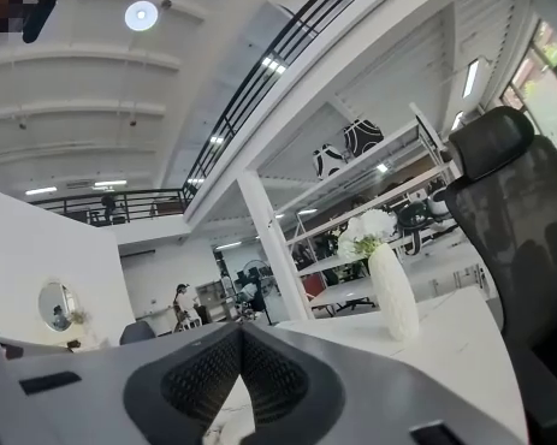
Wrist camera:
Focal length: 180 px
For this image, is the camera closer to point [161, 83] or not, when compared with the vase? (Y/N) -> N
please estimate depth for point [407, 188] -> About 142 centimetres
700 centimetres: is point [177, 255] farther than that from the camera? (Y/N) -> N
